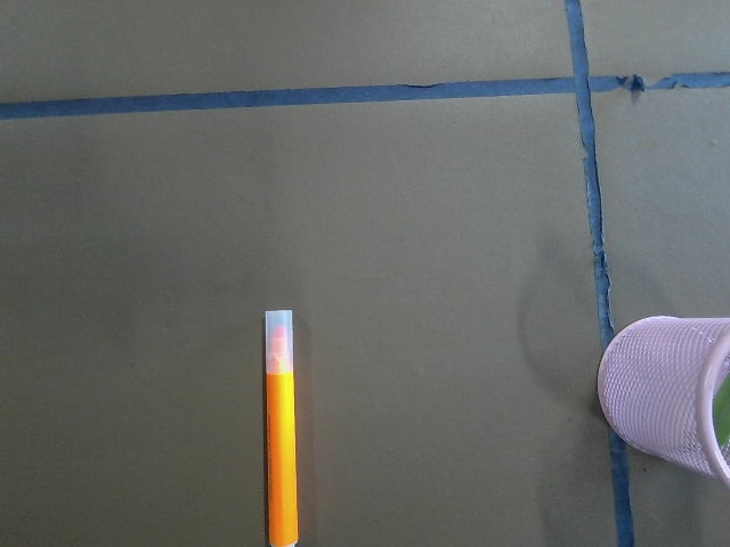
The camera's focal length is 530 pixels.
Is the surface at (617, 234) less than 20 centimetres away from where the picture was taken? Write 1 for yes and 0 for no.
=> 0
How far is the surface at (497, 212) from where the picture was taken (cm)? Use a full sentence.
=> The distance from the camera to the surface at (497, 212) is 32.2 centimetres.
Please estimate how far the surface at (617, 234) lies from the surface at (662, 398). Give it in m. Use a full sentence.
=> The segment joining the surface at (617, 234) and the surface at (662, 398) has a length of 0.110 metres.
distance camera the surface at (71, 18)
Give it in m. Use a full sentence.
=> From the viewpoint of this photo, the surface at (71, 18) is 0.324 metres away.
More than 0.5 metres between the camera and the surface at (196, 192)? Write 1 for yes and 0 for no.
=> 0
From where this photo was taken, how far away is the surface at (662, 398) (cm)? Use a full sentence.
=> The surface at (662, 398) is at a depth of 25.4 centimetres.
